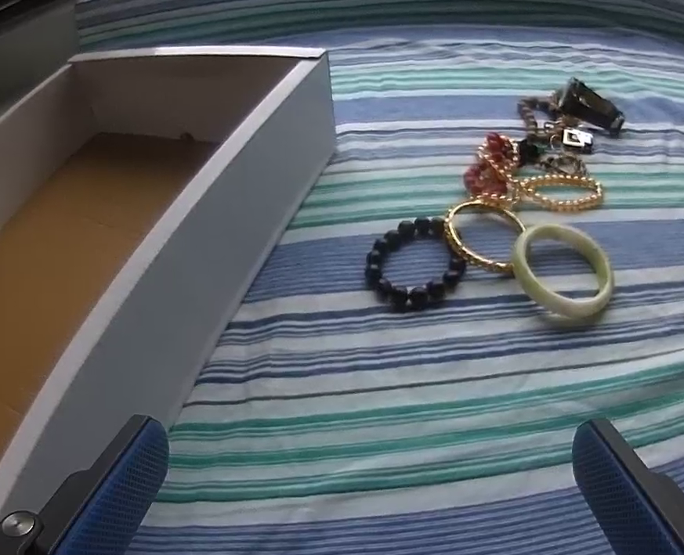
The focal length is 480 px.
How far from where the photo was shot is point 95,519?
77 mm

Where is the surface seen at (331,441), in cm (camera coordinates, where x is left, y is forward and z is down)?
(0.6, 26.3, 9.2)

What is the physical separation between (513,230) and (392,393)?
6.43 inches

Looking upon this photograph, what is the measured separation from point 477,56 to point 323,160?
28.4 cm

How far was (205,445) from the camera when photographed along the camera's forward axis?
0.873 ft

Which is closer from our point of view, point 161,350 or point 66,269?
point 161,350

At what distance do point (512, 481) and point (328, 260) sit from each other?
196 millimetres

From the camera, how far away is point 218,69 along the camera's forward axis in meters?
0.389

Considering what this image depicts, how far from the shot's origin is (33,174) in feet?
1.431

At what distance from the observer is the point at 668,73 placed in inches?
20.28

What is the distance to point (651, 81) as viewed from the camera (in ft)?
1.638

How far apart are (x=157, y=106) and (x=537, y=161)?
0.372 metres

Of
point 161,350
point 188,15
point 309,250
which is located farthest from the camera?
point 188,15

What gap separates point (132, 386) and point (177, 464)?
0.198ft

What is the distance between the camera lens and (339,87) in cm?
51.2

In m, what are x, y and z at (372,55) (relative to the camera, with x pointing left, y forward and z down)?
(-0.036, 0.560, -0.278)

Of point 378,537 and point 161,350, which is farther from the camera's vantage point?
point 161,350

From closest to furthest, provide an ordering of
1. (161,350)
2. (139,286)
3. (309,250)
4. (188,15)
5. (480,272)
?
1. (139,286)
2. (161,350)
3. (480,272)
4. (309,250)
5. (188,15)

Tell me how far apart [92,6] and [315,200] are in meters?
0.541

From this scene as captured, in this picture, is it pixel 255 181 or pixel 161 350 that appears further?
pixel 255 181

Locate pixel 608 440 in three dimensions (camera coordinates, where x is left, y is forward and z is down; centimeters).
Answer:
(-6.0, 9.3, 3.7)

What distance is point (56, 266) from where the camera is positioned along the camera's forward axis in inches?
14.66

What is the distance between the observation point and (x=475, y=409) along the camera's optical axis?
267mm
